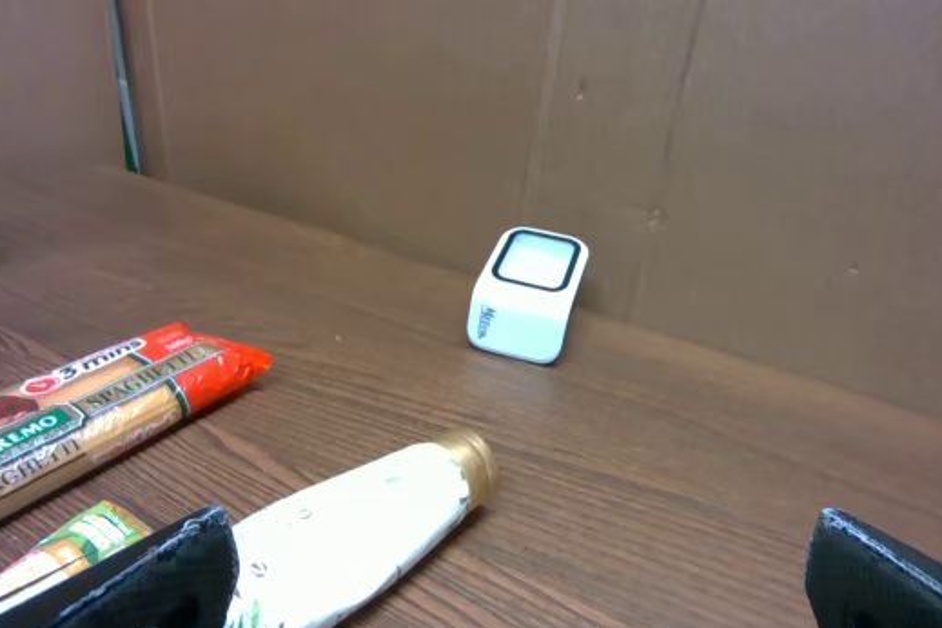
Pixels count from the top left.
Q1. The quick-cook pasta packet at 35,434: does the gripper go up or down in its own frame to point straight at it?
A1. down

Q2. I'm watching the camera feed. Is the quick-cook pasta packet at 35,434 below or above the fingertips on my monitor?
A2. above

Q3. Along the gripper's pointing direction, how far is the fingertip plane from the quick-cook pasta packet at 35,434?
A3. 7.5in

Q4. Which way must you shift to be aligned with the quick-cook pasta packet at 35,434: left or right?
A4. left

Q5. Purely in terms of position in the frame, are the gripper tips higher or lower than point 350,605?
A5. higher

